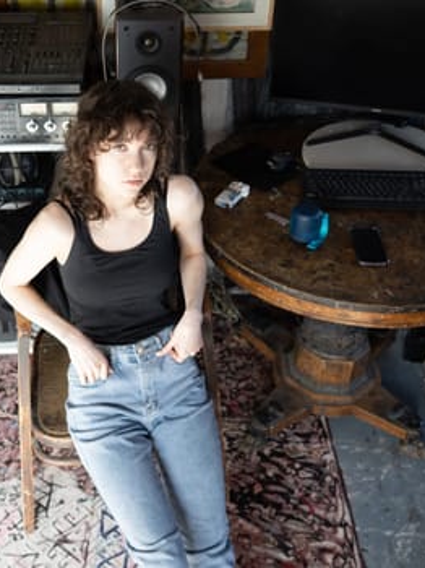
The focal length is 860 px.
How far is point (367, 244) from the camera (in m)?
2.031
